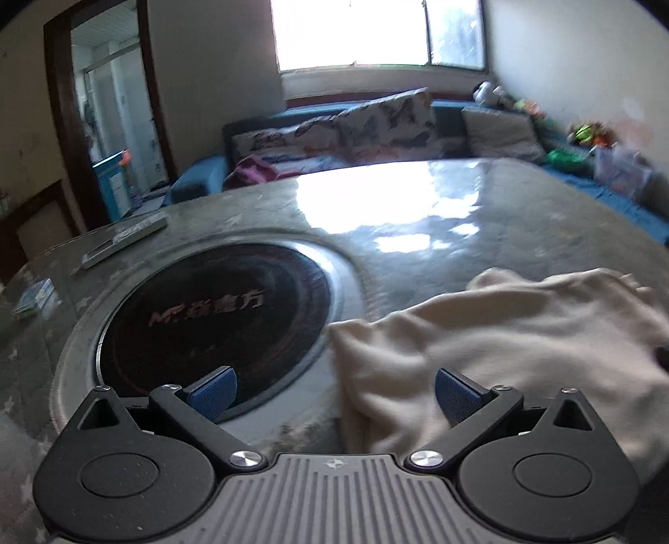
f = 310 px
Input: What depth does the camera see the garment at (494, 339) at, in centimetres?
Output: About 16.5 cm from the camera.
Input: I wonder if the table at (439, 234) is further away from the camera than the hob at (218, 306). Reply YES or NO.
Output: YES
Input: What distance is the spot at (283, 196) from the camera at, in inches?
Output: Roughly 17.9 in.
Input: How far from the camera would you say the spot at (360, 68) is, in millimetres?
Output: It's 2054 mm away.
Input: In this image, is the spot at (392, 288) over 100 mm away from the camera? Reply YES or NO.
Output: YES
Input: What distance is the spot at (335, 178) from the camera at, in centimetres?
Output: 50.0 cm.
